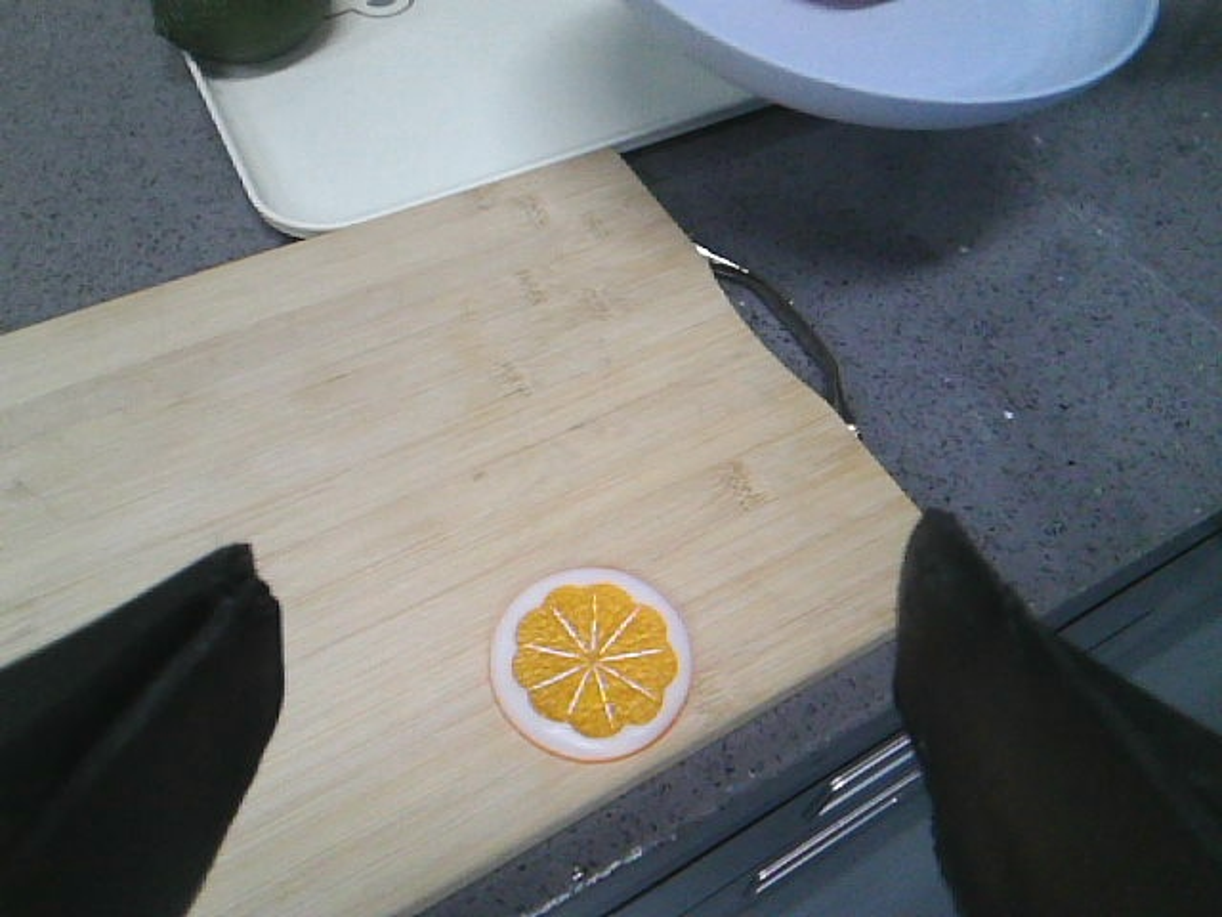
Question: For the orange slice at [592, 654], is its width over 0.1 m?
[A] No
[B] Yes
Answer: A

